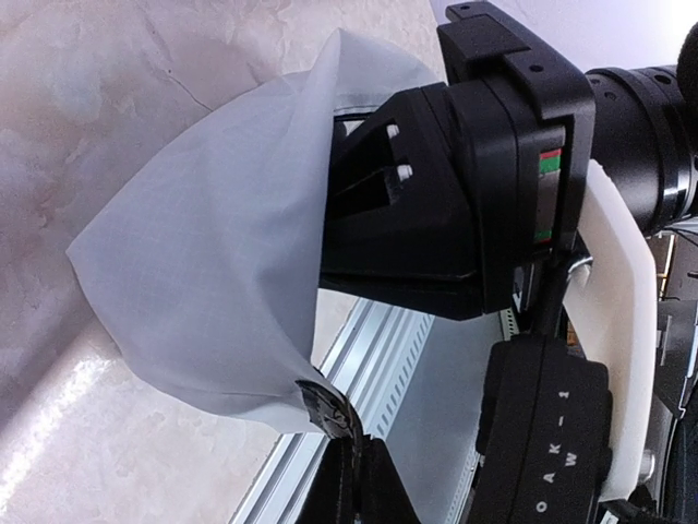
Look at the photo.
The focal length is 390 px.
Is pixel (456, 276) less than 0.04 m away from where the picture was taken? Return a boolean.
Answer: false
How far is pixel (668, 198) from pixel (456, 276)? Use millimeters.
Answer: About 72 mm.
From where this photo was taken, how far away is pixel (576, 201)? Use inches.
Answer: Looks like 3.0 in.
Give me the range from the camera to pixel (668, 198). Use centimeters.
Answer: Maybe 8.7 cm.
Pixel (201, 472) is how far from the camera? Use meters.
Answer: About 0.167 m from the camera.
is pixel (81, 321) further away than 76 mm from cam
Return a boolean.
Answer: true
